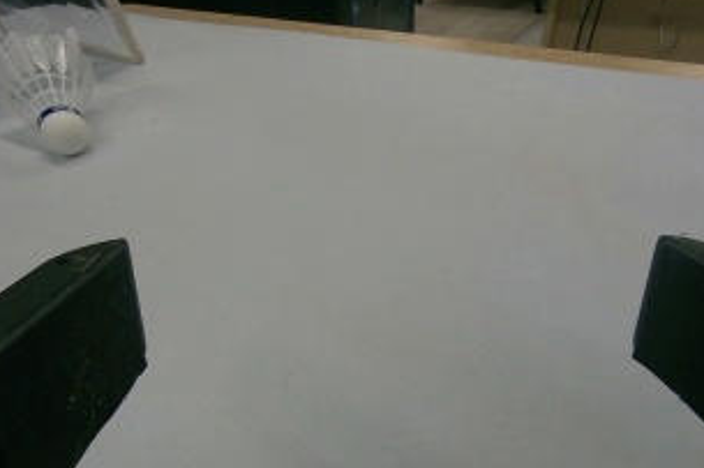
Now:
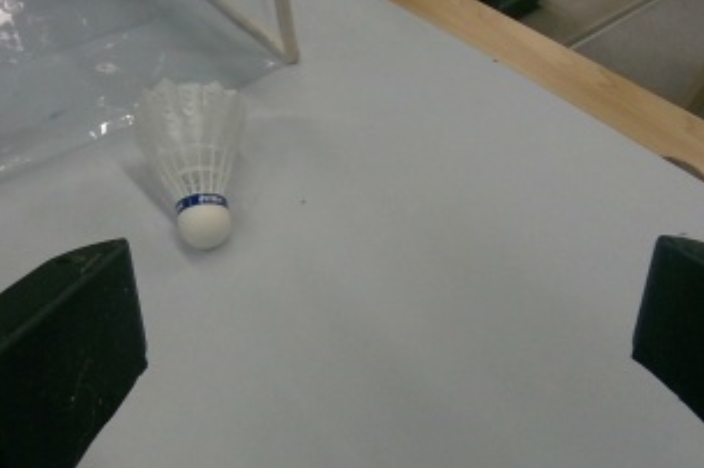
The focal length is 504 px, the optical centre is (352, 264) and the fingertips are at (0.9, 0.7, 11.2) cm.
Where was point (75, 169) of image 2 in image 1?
out of view
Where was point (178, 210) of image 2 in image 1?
[39, 124]
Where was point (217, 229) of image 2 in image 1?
[75, 131]
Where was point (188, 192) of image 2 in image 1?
[44, 107]
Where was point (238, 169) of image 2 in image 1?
[95, 115]
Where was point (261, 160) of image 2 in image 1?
[116, 110]
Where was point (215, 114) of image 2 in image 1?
[60, 53]
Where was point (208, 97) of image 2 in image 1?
[52, 43]
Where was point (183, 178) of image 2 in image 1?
[39, 100]
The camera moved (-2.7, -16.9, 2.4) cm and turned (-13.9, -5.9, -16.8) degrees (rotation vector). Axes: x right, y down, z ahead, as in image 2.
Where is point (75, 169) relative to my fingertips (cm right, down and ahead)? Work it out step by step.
Same point in image 1: out of view, so can't triangulate
Depth ≈ 28.8 cm
Right of the camera ≈ -16.0 cm
Down from the camera ≈ -5.5 cm
Offset = (right, down, depth) - fingertips = (-16.0, -5.5, 28.8) - (0.9, 0.7, 11.2) = (-16.9, -6.2, 17.6) cm
Between the fingers? no
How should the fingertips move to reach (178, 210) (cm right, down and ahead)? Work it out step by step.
Same point in image 1: (39, 124)
Lens distortion: small
Corrected for the turn = (39, 124) rotated by (13.9, 5.9, 16.8) degrees = (147, -94)
Parallax in y = -94 - 210 = -304 px
Pixels from centre = -94 - 264 = -358 px
Depth = (focal length * move down - pixels from centre * move ahead) / parallax = (504 * (-16.9) - (-358) * 2.4) / (-304) = (-8517.6 - (-859.2)) / (-304) = -7658.4 / (-304) = 25.2 cm
Right of the camera = (x - centre x) * depth / focal length = (178 - 352) * 25.2 / 504 = -8.7 cm
Down from the camera = (y - centre y) * depth / focal length = (210 - 264) * 25.2 / 504 = -2.7 cm
Offset = (right, down, depth) - fingertips = (-8.7, -2.7, 25.2) - (0.9, 0.7, 11.2) = (-9.6, -3.4, 14.0) cm
Between the fingers? no
